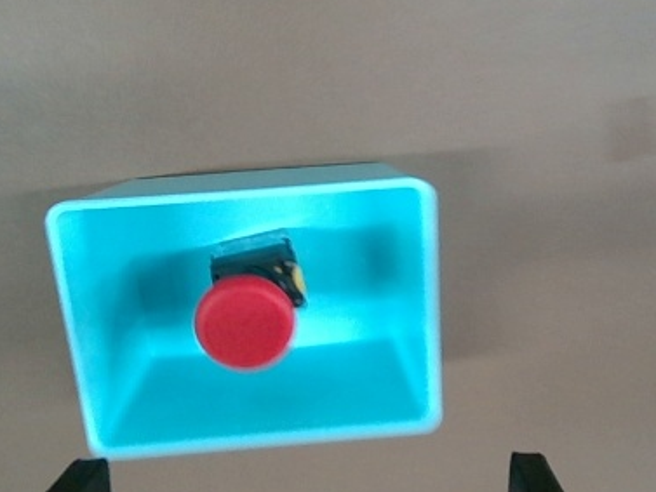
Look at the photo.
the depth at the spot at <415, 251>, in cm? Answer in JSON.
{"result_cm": 27.8}
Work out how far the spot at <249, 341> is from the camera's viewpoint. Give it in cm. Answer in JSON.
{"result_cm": 26.0}
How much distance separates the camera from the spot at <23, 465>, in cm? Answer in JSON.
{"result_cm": 36.5}
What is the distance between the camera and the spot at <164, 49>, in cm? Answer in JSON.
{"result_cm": 30.2}
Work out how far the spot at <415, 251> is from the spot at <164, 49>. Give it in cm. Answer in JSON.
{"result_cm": 14.4}
